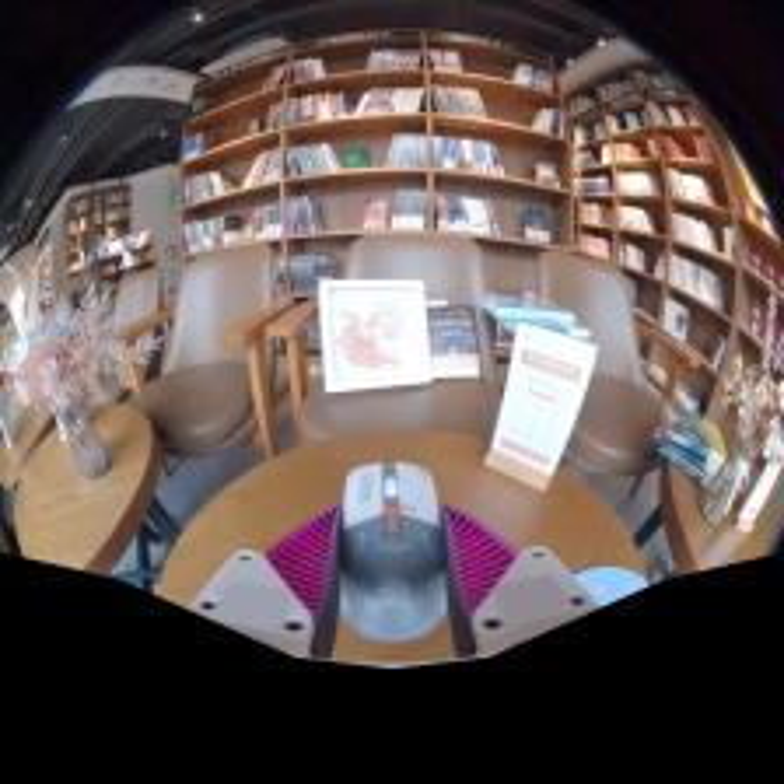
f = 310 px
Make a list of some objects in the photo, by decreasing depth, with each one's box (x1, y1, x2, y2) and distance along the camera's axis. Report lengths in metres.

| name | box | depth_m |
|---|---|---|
| book | [364, 200, 388, 228] | 1.708 |
| book | [525, 206, 553, 242] | 1.534 |
| book | [343, 147, 368, 168] | 1.487 |
| brown leather chair | [270, 234, 500, 444] | 0.893 |
| book | [427, 304, 480, 378] | 0.863 |
| white framed picture | [318, 280, 434, 392] | 0.800 |
| brown leather chair | [122, 245, 294, 458] | 0.792 |
| brown leather chair | [539, 252, 700, 494] | 0.644 |
| round wooden side table | [158, 430, 648, 662] | 0.348 |
| white desk sign | [486, 322, 598, 490] | 0.339 |

